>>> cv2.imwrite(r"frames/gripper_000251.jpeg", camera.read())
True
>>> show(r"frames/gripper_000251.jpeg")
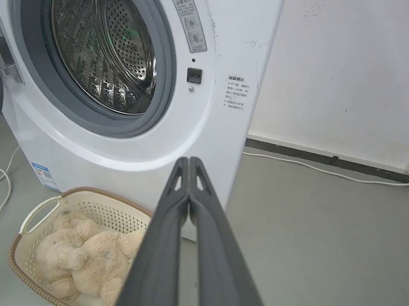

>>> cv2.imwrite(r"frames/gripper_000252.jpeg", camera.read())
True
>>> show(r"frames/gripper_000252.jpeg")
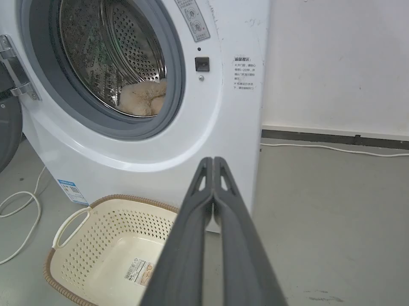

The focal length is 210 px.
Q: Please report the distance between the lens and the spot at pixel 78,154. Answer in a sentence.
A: The photo places the spot at pixel 78,154 at a depth of 53.7 cm.
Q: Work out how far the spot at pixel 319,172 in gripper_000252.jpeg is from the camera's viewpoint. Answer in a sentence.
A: The spot at pixel 319,172 in gripper_000252.jpeg is at a depth of 77.8 cm.
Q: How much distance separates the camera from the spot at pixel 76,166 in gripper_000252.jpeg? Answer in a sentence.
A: Measured from the camera, the spot at pixel 76,166 in gripper_000252.jpeg is 57.5 cm away.
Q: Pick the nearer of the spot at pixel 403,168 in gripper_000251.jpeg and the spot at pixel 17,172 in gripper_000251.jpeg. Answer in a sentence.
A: From the camera's viewpoint, the closer of the spot at pixel 403,168 in gripper_000251.jpeg and the spot at pixel 17,172 in gripper_000251.jpeg is the spot at pixel 17,172 in gripper_000251.jpeg.
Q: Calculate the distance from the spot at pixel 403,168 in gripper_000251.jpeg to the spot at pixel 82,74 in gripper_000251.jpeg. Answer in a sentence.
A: From the spot at pixel 403,168 in gripper_000251.jpeg to the spot at pixel 82,74 in gripper_000251.jpeg it is 119.2 cm.
